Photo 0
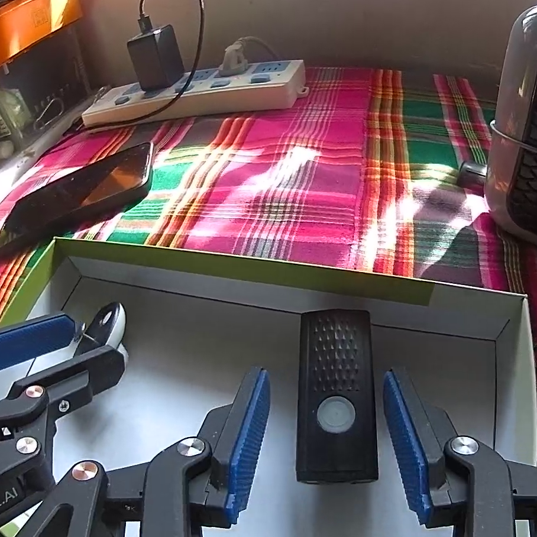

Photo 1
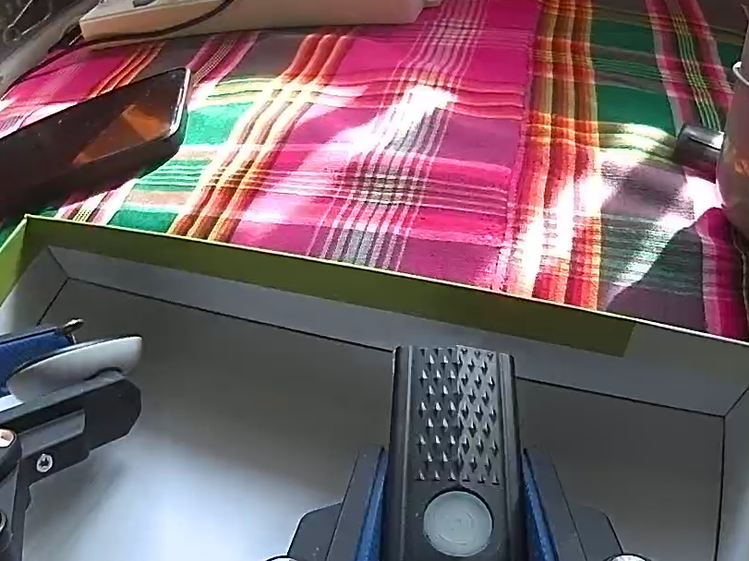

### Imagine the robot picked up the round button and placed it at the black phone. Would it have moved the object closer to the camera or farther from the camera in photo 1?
farther

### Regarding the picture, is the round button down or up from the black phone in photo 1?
down

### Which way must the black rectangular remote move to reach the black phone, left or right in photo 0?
left

